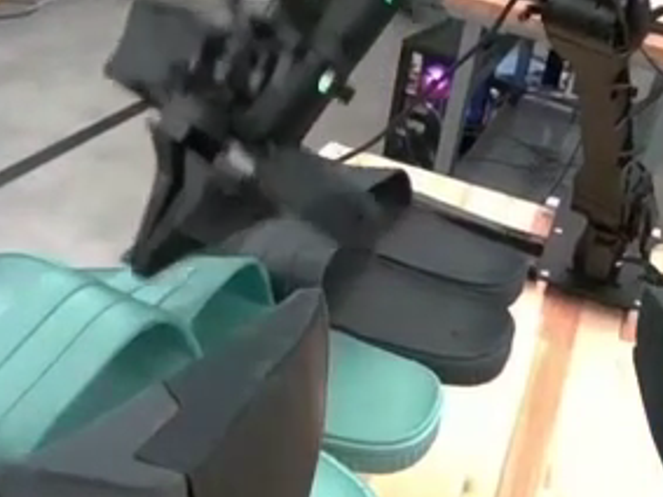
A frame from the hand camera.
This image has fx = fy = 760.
Operator: Distance of the point at column 139, row 387 from the lens? Roughly is fine. Spell it out.
Robot: forty centimetres
Operator: What's the camera's distance to the point at column 429, row 71? Roughly is fine. Spell it out.
Robot: two hundred sixty-five centimetres
Operator: The point at column 291, row 127 or the point at column 99, row 169: which one is nearer the camera?
Robot: the point at column 291, row 127
